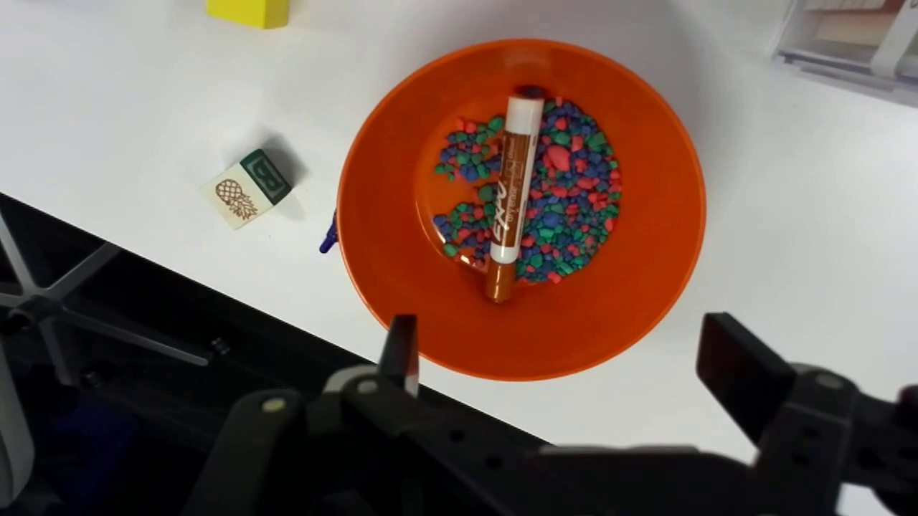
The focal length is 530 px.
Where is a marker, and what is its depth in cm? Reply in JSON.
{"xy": [524, 106], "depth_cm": 26.3}
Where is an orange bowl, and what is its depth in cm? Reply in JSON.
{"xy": [536, 337], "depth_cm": 30.9}
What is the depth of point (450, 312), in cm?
31.3
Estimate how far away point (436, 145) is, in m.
0.30
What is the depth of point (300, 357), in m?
1.28
